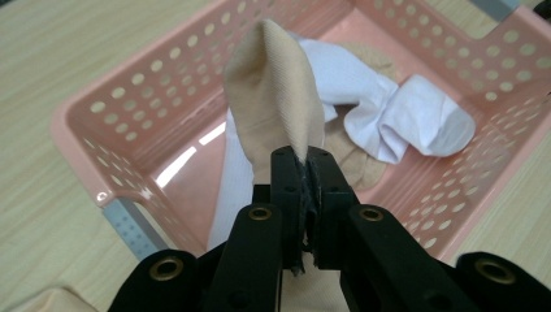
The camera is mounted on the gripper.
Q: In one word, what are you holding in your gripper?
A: Sock
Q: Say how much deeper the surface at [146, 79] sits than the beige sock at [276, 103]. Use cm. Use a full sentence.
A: The depth of the surface at [146, 79] exceeds that of the beige sock at [276, 103] by 5.8 cm.
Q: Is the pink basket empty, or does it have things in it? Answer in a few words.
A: It has things in it.
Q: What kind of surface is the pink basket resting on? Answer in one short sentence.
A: It is resting on a light wood-grain surface.
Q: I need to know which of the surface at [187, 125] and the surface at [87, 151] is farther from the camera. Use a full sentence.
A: Checking the surface at [187, 125] against the surface at [87, 151], the farther from the camera turns out to be the surface at [187, 125].
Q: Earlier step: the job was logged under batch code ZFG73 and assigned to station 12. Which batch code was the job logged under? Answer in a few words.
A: Batch code ZFG73
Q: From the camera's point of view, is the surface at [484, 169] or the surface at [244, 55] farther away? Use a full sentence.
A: Of the surface at [244, 55] and the surface at [484, 169], the more distant from the viewpoint is the surface at [484, 169].
